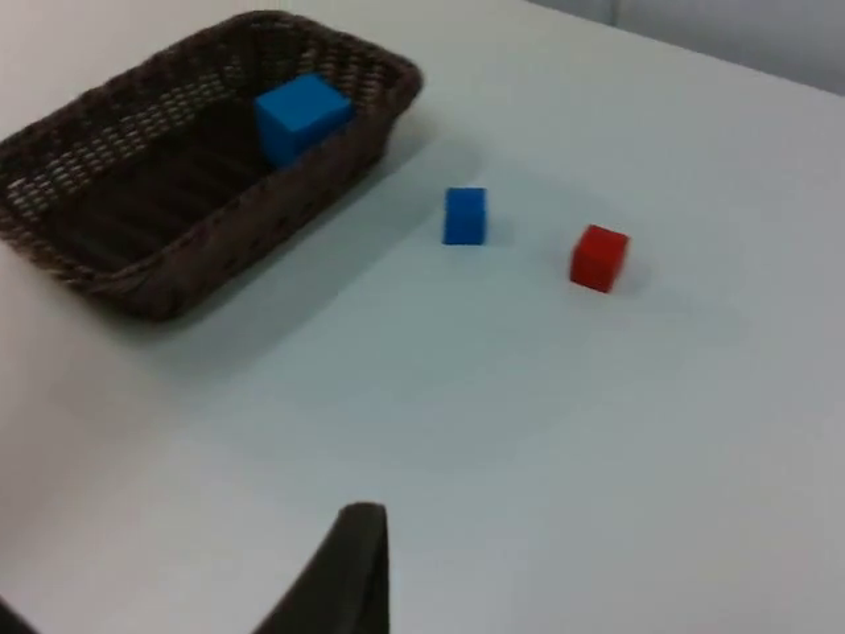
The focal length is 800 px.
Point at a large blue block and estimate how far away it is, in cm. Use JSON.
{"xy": [303, 115], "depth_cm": 56.0}
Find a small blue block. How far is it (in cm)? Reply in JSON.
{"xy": [462, 215], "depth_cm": 54.8}
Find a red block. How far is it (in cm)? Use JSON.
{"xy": [600, 256], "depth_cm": 51.5}
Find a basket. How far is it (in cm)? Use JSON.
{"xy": [159, 281], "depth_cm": 46.5}
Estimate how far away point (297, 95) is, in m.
0.576
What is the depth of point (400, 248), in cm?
56.5
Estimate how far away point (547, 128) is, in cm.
65.6
